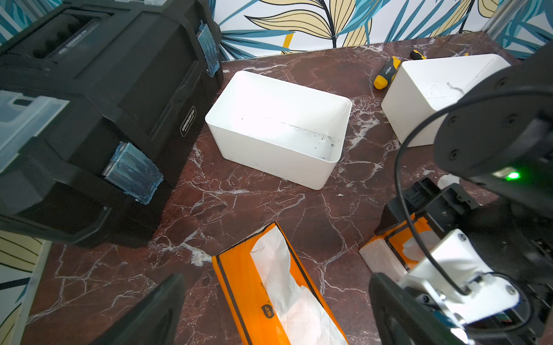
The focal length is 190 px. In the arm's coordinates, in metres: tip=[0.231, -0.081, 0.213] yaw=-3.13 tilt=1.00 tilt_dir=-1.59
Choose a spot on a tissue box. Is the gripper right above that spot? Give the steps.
Tissue box: at (268, 285)
Where the gripper would land: (270, 288)
Error right in the image ~ -0.002 m
Error up in the image ~ 0.002 m
Image right, in the arm's axes = (cos(yaw), sin(yaw)) = (cos(-3.13), sin(-3.13)) = (-1.000, -0.012)
Image up, in the arm's axes = (-sin(yaw), cos(yaw)) = (0.012, -1.000)
Move = error right * image right + error up * image up = -0.002 * (-1.000, -0.012) + 0.002 * (0.012, -1.000) = (0.002, -0.002) m
New position = tip + move = (0.231, -0.081) + (0.002, -0.002) = (0.233, -0.083) m
Length of the move = sqrt(0.002**2 + (-0.002)**2) = 0.003 m
Lined up (within 0.02 m)? 0.003 < 0.02, so yes
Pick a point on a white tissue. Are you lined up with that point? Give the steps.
White tissue: at (310, 327)
Where the gripper would land: (270, 288)
Error right in the image ~ 0.041 m
Error up in the image ~ -0.032 m
Image right, in the arm's axes = (cos(yaw), sin(yaw)) = (cos(-3.13), sin(-3.13)) = (-1.000, -0.012)
Image up, in the arm's axes = (-sin(yaw), cos(yaw)) = (0.012, -1.000)
Move = error right * image right + error up * image up = 0.041 * (-1.000, -0.012) + (-0.032) * (0.012, -1.000) = (-0.041, 0.032) m
New position = tip + move = (0.231, -0.081) + (-0.041, 0.032) = (0.190, -0.049) m
Length of the move = sqrt((-0.041)**2 + 0.032**2) = 0.052 m
Lined up (within 0.02 m)? 0.052 >= 0.02, so no
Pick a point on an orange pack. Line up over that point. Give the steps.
Orange pack: at (260, 327)
Where the gripper would land: (270, 288)
Error right in the image ~ -0.009 m
Error up in the image ~ -0.032 m
Image right, in the arm's axes = (cos(yaw), sin(yaw)) = (cos(-3.13), sin(-3.13)) = (-1.000, -0.012)
Image up, in the arm's axes = (-sin(yaw), cos(yaw)) = (0.012, -1.000)
Move = error right * image right + error up * image up = -0.009 * (-1.000, -0.012) + (-0.032) * (0.012, -1.000) = (0.009, 0.032) m
New position = tip + move = (0.231, -0.081) + (0.009, 0.032) = (0.240, -0.049) m
Length of the move = sqrt(0.009**2 + 0.032**2) = 0.033 m
Already lined up (within 0.02 m)? 0.033 >= 0.02, so no
